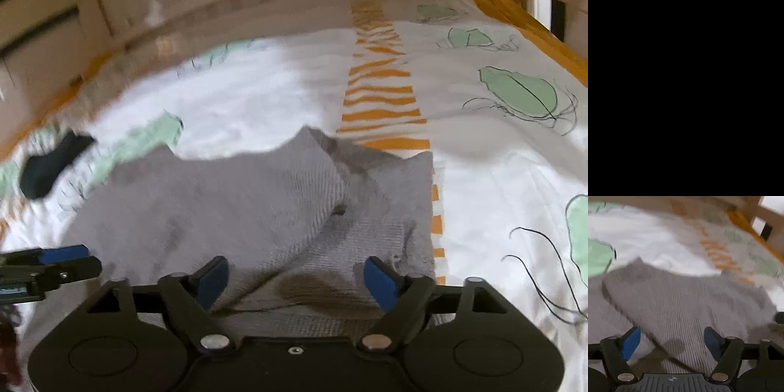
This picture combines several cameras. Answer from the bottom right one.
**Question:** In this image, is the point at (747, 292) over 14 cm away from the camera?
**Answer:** Yes.

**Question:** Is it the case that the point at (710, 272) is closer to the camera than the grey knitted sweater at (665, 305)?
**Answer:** No.

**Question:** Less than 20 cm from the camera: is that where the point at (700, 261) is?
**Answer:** No.

